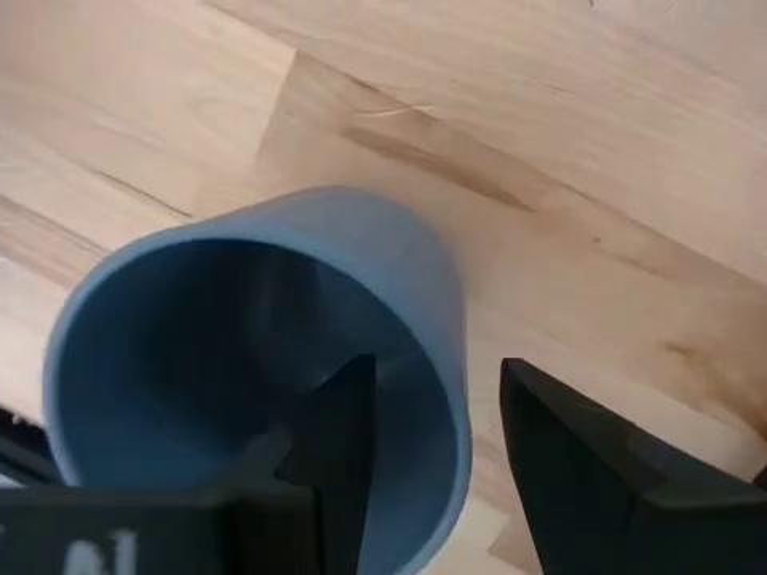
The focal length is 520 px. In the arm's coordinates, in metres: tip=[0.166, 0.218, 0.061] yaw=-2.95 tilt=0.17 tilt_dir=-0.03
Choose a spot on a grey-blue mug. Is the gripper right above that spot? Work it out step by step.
Grey-blue mug: at (294, 285)
Where the gripper would land: (461, 276)
Offset right in the picture ≈ -0.056 m
Offset up in the picture ≈ -0.004 m
Picture right, in the arm's axes = (cos(yaw), sin(yaw)) = (cos(-2.95), sin(-2.95)) = (-0.982, -0.190)
Picture up, in the arm's axes = (-sin(yaw), cos(yaw)) = (0.190, -0.982)
Move = offset right × picture right + offset up × picture up = -0.056 × (-0.982, -0.190) + (-0.004) × (0.190, -0.982) = (0.054, 0.015) m
Goal = tip + move = (0.166, 0.218) + (0.054, 0.015) = (0.220, 0.233) m
Distance to move = √(0.054² + 0.015²) = 0.056 m
Lined up (within 0.02 m)? 0.056 ≥ 0.02, so no
